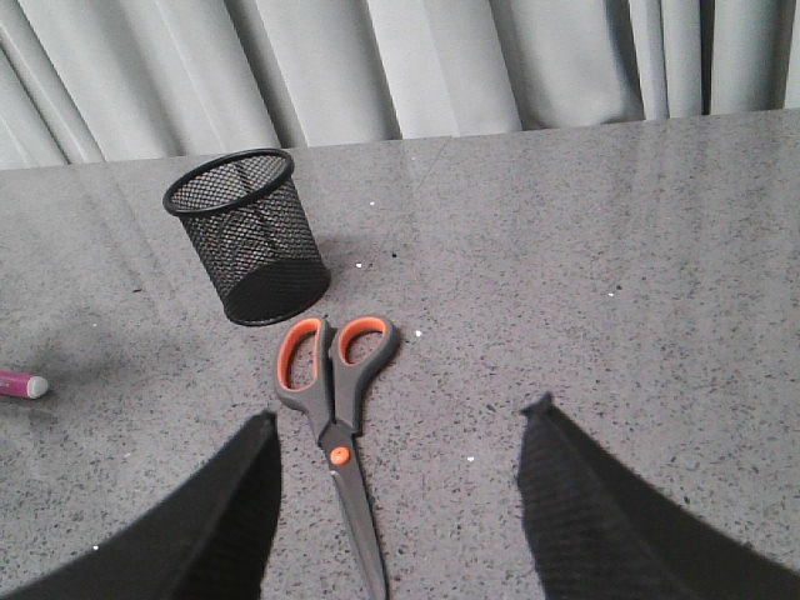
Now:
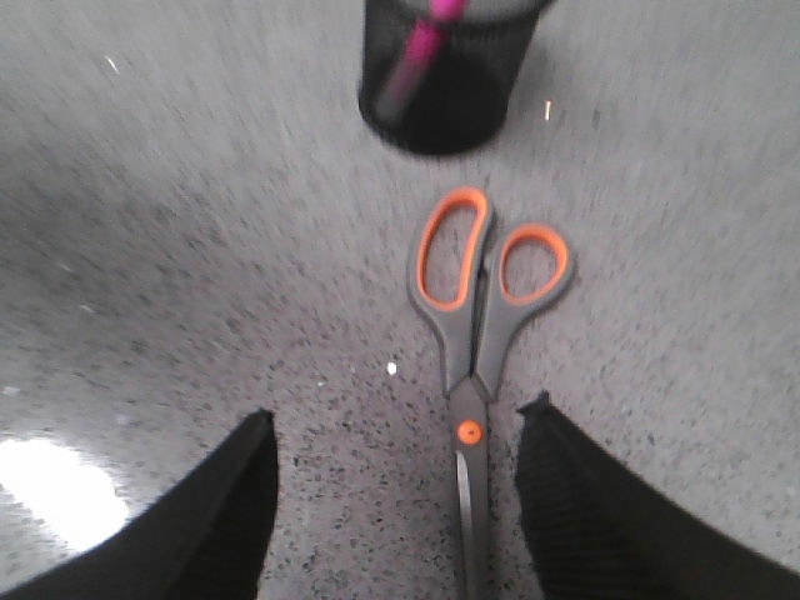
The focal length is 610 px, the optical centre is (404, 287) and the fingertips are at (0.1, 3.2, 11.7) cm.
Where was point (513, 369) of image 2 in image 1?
[371, 410]
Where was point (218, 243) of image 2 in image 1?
[134, 431]
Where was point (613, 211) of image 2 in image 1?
[420, 296]
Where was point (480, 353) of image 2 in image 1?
[336, 404]
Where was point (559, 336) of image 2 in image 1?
[401, 377]
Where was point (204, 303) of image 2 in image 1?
[126, 469]
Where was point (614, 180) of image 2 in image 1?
[416, 280]
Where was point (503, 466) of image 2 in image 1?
[377, 473]
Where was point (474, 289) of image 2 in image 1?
[325, 371]
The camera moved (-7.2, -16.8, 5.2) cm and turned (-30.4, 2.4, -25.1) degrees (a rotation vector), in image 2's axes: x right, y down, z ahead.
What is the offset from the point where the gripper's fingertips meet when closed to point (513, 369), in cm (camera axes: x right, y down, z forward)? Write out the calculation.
In image 1: (371, 410)
Lens distortion: small
Without the rotation = (371, 410) rotated by (30.4, -2.4, 25.1) degrees = (366, 54)
Shift in y = 54 - 369 = -315 px
Pixels from centre = 54 - 287 = -233 px
Depth = (focal length * move down - pixels from centre * move ahead) / shift = (610 * (-16.8) - (-233) * 5.2) / (-315) = (-10248 - (-1211.6)) / (-315) = -9036.4 / (-315) = 28.7 cm
Right of the camera = (x - centre x) * depth / focal length = (513 - 404) * 28.7 / 610 = 5.1 cm
Down from the camera = (y - centre y) * depth / focal length = (369 - 287) * 28.7 / 610 = 3.9 cm
From the fingertips = (right, down, depth) - fingertips = (5.1, 3.9, 28.7) - (0.1, 3.2, 11.7) = (5.0, 0.7, 17.0) cm
Would closing now pinch that exact spot? no
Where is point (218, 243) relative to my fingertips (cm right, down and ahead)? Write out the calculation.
In image 1: (134, 431)
Lens distortion: small
Without the rotation = (134, 431) rotated by (30.4, -2.4, 25.1) degrees = (118, -41)
Shift in y = -41 - 243 = -284 px
Pixels from centre = -41 - 287 = -328 px
Depth = (focal length * move down - pixels from centre * move ahead) / shift = (610 * (-16.8) - (-328) * 5.2) / (-284) = (-10248 - (-1705.6)) / (-284) = -8542.4 / (-284) = 30.1 cm
Right of the camera = (x - centre x) * depth / focal length = (218 - 404) * 30.1 / 610 = -9.2 cm
Down from the camera = (y - centre y) * depth / focal length = (243 - 287) * 30.1 / 610 = -2.2 cm
From the fingertips = (right, down, depth) - fingertips = (-9.2, -2.2, 30.1) - (0.1, 3.2, 11.7) = (-9.3, -5.4, 18.4) cm
Would closing now pinch that exact spot? no
